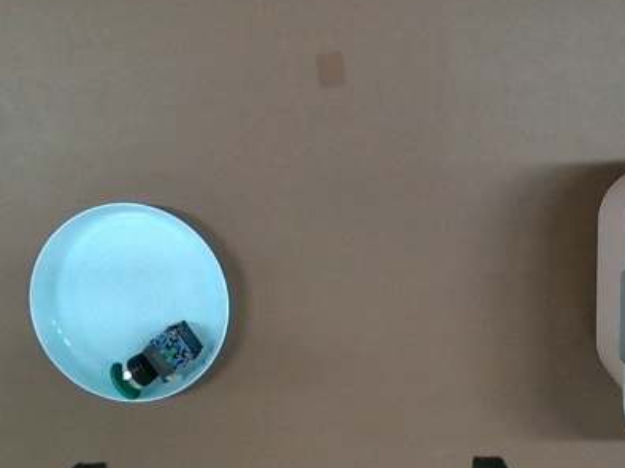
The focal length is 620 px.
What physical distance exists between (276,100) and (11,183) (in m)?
0.26

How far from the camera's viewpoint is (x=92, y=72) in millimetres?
561

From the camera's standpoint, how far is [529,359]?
1.826ft

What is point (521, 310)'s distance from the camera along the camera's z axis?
55.2 cm

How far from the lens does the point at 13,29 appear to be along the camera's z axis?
56.3 centimetres

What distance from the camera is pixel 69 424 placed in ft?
1.98

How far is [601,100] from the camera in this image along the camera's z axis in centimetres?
52.6

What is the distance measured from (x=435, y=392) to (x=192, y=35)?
39.2 centimetres

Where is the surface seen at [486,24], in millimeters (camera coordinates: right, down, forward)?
(151, -181, 527)

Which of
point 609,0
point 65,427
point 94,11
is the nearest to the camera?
point 609,0

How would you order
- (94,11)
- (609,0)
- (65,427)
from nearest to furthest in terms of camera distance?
(609,0), (94,11), (65,427)

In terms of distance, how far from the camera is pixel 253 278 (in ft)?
1.87

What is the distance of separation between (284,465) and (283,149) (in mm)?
300

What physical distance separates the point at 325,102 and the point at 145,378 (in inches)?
11.63

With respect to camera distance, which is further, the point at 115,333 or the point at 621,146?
the point at 115,333

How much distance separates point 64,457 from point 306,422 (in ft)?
0.80

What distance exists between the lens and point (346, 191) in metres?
0.55

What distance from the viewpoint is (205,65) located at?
1.811ft

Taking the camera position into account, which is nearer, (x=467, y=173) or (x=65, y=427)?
(x=467, y=173)

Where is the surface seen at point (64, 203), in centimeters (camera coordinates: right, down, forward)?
(-23.0, -2.8, 57.8)

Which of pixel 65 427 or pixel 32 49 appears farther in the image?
pixel 65 427

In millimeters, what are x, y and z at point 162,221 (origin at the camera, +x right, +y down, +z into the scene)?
(-135, -12, 563)

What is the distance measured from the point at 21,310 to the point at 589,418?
0.54 m
